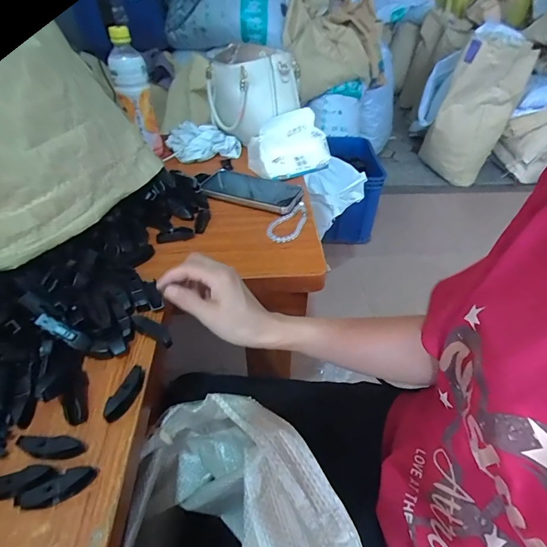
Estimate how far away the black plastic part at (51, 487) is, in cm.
26.4
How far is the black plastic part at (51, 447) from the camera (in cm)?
28.6
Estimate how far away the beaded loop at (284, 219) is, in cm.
54.6
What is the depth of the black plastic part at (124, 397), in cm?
32.1
